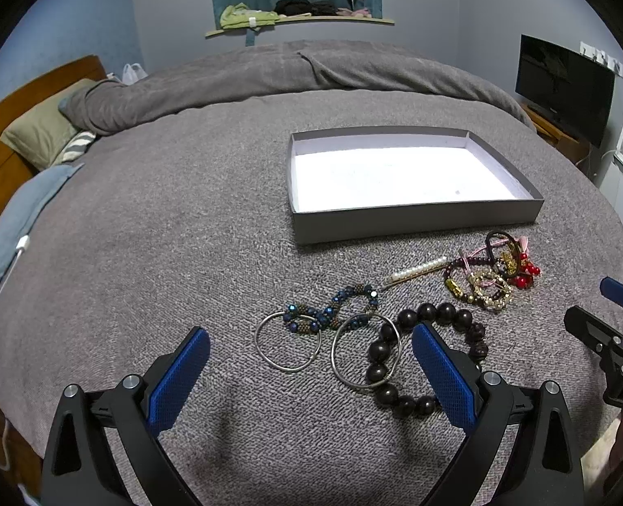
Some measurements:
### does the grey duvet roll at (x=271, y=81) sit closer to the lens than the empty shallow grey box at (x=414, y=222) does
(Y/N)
N

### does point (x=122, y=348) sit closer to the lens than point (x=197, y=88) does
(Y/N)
Y

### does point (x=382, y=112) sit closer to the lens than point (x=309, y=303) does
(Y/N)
N

